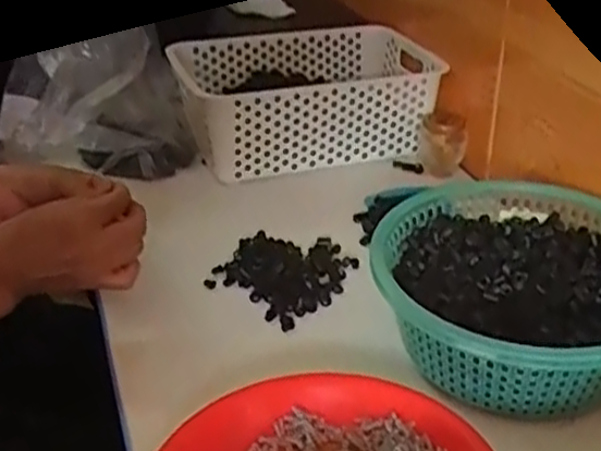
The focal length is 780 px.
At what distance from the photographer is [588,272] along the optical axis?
2.002ft

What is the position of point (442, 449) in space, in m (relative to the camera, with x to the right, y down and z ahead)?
(0.097, 0.153, 0.531)

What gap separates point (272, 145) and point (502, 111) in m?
0.250

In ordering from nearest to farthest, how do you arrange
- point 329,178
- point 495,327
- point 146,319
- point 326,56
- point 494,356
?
point 494,356 → point 495,327 → point 146,319 → point 329,178 → point 326,56

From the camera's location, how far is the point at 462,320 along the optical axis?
0.591 metres

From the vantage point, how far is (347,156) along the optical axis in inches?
35.05

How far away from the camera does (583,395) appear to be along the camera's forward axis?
0.541 meters

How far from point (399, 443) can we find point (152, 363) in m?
0.225

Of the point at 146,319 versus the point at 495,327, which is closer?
the point at 495,327

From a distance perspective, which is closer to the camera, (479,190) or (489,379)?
(489,379)

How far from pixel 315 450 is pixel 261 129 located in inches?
14.91

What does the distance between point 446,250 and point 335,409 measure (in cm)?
16.5

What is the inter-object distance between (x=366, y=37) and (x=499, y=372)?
58.5 centimetres

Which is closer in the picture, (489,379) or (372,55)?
(489,379)

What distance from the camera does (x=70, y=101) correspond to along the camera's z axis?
794 mm

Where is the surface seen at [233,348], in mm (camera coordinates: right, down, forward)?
(-55, 101, 653)

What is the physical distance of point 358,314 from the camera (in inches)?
26.15

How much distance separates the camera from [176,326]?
2.220 ft

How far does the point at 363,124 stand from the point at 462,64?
0.477ft

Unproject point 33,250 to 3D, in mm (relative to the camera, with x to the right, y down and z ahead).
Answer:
(-208, 19, 623)

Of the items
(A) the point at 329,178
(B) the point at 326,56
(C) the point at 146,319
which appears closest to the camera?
(C) the point at 146,319

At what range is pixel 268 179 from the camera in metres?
0.868

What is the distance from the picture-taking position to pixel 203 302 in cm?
69.5
